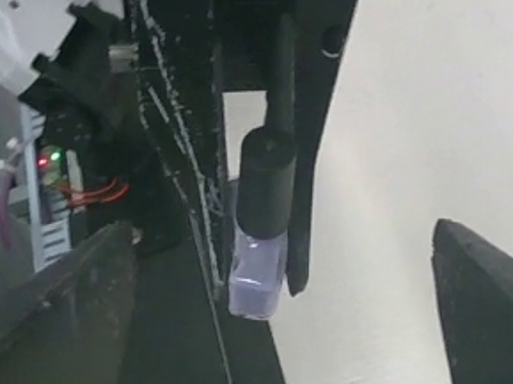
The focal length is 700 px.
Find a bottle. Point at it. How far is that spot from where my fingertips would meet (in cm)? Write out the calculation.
Where the fingertips would meet: at (283, 240), depth ≈ 14.9 cm
Bottle: at (256, 272), depth ≈ 20.0 cm
Ahead = object depth - fingertip depth = 20.0 - 14.9 = 5.1 cm
Right of the fingertips ≈ -0.8 cm
Down from the fingertips ≈ 1.5 cm
Total distance = √(ahead² + right² + down²) = √(5.1² + (-0.8)² + 1.5²) = 5.4 cm
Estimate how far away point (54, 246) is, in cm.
54.9
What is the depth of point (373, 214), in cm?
53.5
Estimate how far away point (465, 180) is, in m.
0.540
